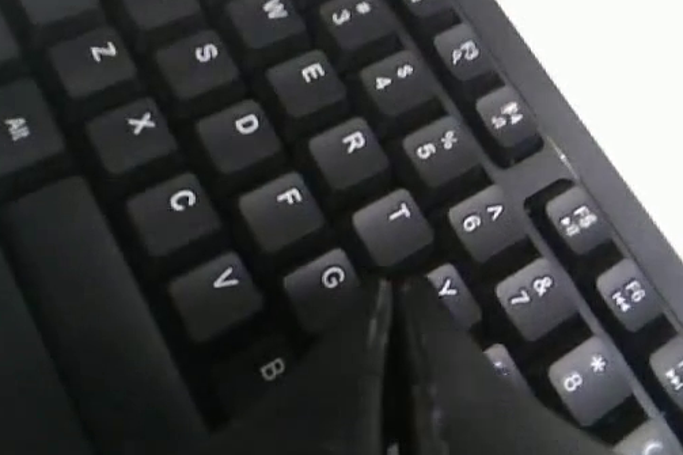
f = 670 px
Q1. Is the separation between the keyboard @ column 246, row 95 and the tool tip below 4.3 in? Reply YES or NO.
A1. YES

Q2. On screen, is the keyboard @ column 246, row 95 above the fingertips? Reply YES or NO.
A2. YES

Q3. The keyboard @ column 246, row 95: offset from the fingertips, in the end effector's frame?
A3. left: 1.2 in / up: 1.5 in / forward: 1.7 in

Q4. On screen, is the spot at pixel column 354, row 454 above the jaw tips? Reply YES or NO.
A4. NO

